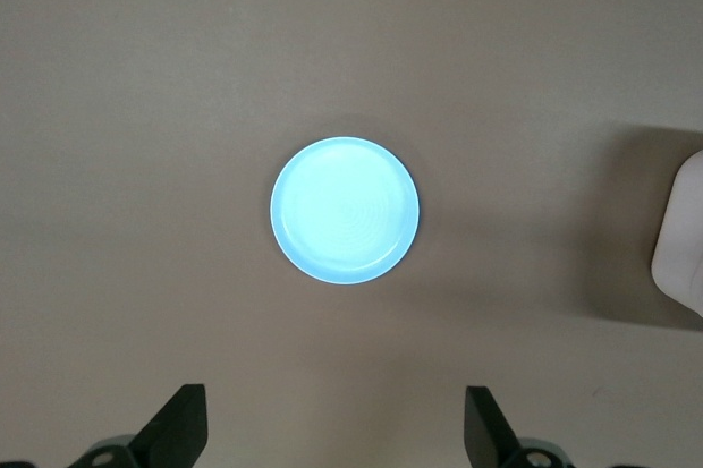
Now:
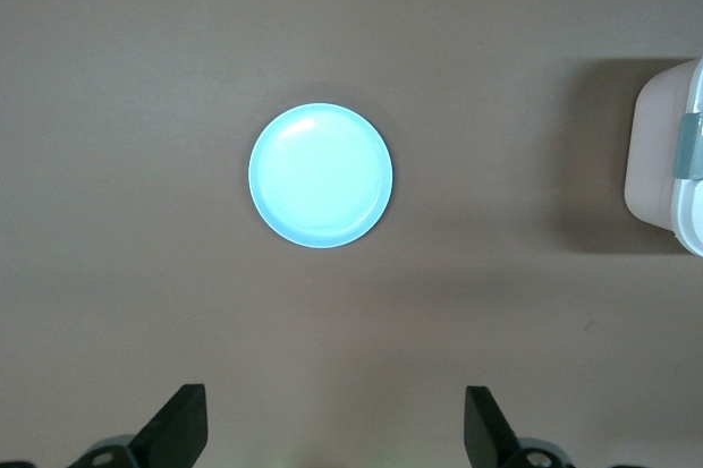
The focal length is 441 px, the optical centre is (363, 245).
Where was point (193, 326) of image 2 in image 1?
[193, 344]
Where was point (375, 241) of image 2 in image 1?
[391, 282]
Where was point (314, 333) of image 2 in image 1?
[316, 366]
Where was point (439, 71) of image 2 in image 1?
[479, 119]
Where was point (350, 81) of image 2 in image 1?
[387, 117]
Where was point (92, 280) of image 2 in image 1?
[96, 285]
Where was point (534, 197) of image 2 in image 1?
[559, 257]
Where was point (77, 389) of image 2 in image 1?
[67, 392]
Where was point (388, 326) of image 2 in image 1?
[393, 368]
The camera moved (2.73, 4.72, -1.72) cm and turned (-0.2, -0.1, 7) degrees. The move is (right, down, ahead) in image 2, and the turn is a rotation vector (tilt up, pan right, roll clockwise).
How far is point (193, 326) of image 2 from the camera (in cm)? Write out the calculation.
Match in image 1: (193, 344)
Lens distortion: small
Without the rotation = (193, 344) rotated by (0.2, 0.1, -7) degrees = (207, 362)
Disparity in y = 362 - 326 = 36 px
Pixels from centre = 362 - 245 = 117 px
Depth = (focal length * move down - pixels from centre * move ahead) / disparity = (441 * 4.72 - 117 * (-1.72)) / 36 = (2081.52 - (-201.24)) / 36 = 2282.76 / 36 = 63.4 cm
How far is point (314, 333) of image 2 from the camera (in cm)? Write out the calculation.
Match in image 1: (316, 366)
Lens distortion: small
Without the rotation = (316, 366) rotated by (0.2, 0.1, -7) degrees = (332, 369)
Disparity in y = 369 - 333 = 36 px
Pixels from centre = 369 - 245 = 124 px
Depth = (focal length * move down - pixels from centre * move ahead) / disparity = (441 * 4.72 - 124 * (-1.72)) / 36 = (2081.52 - (-213.28)) / 36 = 2294.8 / 36 = 63.7 cm
